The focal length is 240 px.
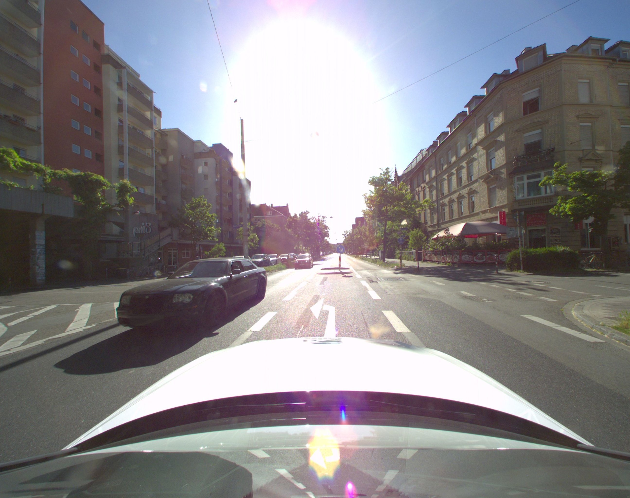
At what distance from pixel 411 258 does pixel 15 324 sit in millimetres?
31114

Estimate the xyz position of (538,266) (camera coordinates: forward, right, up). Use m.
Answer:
(13.02, 12.08, -1.02)

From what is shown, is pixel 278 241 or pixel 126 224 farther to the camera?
pixel 278 241

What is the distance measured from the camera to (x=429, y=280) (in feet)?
35.9

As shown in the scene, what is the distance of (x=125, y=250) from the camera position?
2007 cm

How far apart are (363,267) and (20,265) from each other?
3251cm

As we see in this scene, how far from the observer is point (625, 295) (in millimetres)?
7059

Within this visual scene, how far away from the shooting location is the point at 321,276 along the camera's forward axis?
47.3 feet

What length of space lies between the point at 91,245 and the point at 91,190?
460 cm

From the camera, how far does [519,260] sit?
13638 mm

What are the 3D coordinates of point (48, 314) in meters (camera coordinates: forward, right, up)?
(7.17, -8.25, -2.02)

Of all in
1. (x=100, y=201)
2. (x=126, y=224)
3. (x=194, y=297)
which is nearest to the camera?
(x=194, y=297)

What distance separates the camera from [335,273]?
1567 cm

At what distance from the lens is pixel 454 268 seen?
17.1 meters

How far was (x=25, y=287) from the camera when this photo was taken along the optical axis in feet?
54.7

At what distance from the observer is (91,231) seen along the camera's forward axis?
19447mm

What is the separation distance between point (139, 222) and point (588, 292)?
30.7 metres

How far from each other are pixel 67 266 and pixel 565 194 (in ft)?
142

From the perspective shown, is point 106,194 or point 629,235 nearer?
point 629,235

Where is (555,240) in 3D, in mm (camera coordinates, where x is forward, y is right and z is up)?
(18619, 18601, 540)

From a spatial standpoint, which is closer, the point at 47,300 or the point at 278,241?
the point at 47,300

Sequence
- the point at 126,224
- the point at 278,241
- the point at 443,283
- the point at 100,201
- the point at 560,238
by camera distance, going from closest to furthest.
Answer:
the point at 443,283, the point at 560,238, the point at 100,201, the point at 126,224, the point at 278,241

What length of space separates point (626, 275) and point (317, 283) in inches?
582
